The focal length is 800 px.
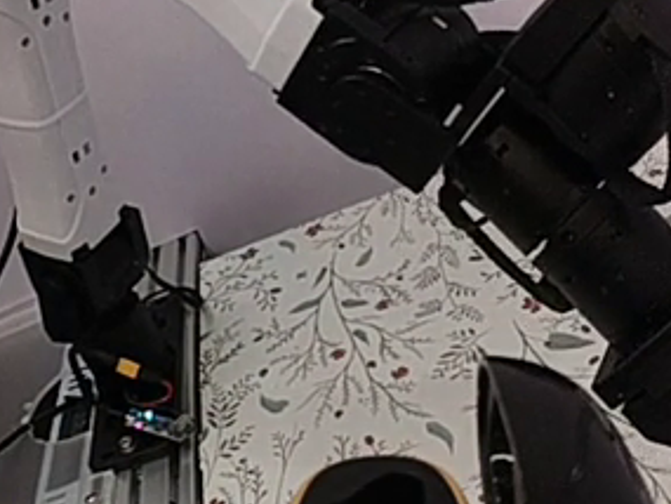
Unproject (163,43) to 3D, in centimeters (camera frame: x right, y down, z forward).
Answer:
(-15.9, -19.3, 71.6)

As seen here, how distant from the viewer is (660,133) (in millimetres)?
287

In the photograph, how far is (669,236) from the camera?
1.040ft

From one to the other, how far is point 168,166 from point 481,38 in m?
0.491

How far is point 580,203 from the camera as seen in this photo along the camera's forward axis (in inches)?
12.48

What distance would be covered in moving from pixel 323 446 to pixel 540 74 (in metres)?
0.286

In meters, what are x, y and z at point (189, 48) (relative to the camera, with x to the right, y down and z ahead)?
(-0.136, -0.189, 0.722)

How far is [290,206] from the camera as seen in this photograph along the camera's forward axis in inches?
31.98

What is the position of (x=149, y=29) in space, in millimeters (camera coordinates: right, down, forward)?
(-171, -204, 707)

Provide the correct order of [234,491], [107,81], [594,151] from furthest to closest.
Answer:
[107,81] → [234,491] → [594,151]

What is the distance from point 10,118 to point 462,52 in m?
0.279

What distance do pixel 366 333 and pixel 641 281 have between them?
28.9cm

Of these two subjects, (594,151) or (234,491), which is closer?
(594,151)

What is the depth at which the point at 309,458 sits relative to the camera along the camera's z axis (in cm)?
48.7

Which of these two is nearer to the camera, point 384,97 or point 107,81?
point 384,97

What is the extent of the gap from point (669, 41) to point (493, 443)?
229 mm

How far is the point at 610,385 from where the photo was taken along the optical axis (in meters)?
0.306

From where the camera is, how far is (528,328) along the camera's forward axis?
521mm

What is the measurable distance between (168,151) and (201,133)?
3.8cm

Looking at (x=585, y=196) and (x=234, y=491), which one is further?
(x=234, y=491)

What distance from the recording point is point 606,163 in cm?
29.9

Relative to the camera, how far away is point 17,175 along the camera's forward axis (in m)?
0.485

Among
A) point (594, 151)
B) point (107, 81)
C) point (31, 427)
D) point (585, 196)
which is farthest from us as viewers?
point (107, 81)
